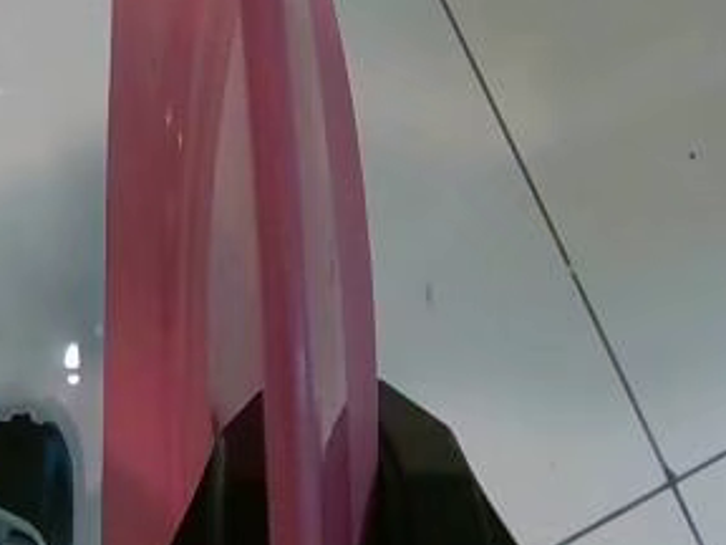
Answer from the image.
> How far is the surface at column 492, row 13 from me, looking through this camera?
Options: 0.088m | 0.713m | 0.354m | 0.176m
0.713m
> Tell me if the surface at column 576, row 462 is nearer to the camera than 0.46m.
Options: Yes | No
No
